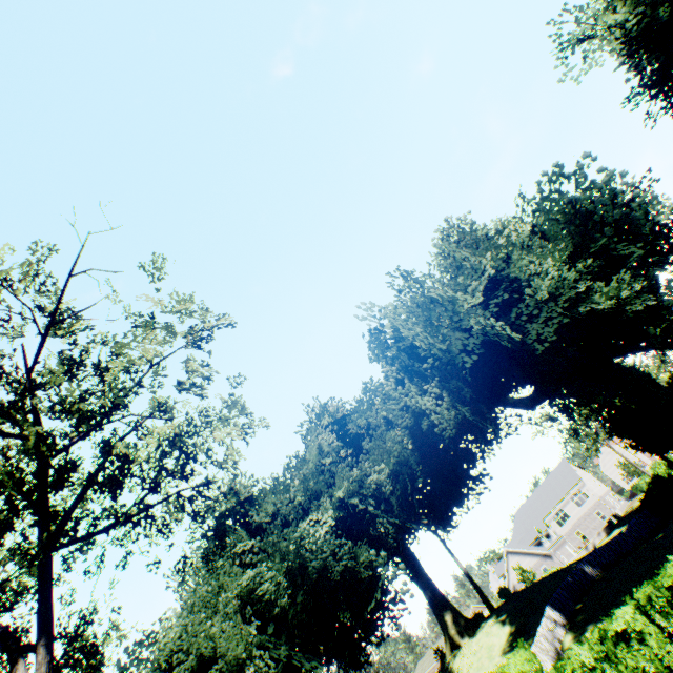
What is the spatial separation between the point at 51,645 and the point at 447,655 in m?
39.8

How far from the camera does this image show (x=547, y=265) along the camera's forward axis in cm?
1827

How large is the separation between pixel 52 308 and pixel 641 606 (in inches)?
916

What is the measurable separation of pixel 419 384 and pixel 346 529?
15130 mm

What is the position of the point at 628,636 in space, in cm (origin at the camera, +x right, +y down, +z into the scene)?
(909, 935, 1048)

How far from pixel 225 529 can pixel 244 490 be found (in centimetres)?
586

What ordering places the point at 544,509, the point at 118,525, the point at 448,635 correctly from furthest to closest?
1. the point at 544,509
2. the point at 448,635
3. the point at 118,525

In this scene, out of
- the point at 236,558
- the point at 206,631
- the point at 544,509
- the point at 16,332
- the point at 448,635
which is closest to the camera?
the point at 16,332

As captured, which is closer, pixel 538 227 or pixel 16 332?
pixel 16 332

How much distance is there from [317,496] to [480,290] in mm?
25766

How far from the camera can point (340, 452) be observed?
139 ft

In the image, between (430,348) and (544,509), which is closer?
(430,348)

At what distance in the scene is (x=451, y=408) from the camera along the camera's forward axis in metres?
24.2

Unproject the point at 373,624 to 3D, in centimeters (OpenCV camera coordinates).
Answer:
(293, 2261, 2645)

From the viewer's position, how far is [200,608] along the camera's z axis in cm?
2538

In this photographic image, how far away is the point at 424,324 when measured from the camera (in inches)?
704

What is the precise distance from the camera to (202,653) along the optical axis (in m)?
23.1

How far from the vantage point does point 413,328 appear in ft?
56.1

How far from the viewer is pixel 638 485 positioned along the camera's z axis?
71.9 m

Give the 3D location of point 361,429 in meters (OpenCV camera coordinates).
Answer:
(3.10, 11.68, 42.25)

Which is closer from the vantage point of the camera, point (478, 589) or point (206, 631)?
point (206, 631)

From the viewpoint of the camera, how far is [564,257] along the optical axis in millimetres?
18688

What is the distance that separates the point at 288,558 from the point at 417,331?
18.6 meters
